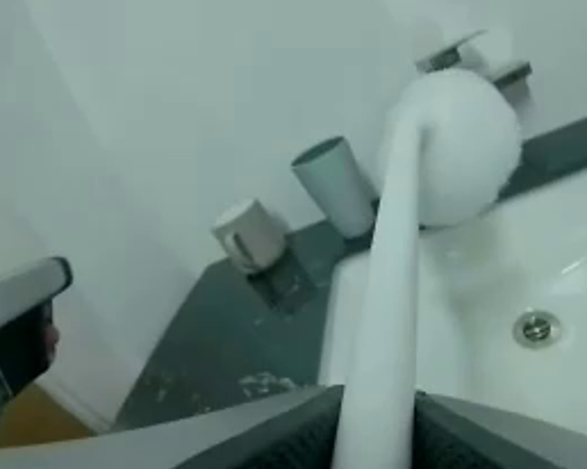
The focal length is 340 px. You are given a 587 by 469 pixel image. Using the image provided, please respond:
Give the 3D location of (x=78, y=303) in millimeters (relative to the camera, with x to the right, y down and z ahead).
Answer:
(-319, 102, 491)

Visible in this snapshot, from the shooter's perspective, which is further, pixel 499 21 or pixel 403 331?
pixel 499 21

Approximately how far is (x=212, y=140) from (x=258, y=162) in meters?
0.082

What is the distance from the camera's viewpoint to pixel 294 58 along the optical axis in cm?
46.0

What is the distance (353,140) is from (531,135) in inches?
11.15

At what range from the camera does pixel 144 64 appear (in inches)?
19.92

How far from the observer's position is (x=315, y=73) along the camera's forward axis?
46.7 centimetres

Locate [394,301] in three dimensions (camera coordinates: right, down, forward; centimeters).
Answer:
(3.2, 2.2, 10.7)

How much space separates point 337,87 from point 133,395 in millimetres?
513

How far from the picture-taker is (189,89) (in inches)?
20.29

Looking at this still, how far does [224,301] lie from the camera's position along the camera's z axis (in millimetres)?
536

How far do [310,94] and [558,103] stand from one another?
38.4 cm

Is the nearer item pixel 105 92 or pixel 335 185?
pixel 335 185

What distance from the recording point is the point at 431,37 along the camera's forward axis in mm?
403

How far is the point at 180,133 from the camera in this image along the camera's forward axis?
0.556 m

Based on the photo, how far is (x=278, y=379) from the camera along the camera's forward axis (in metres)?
0.346
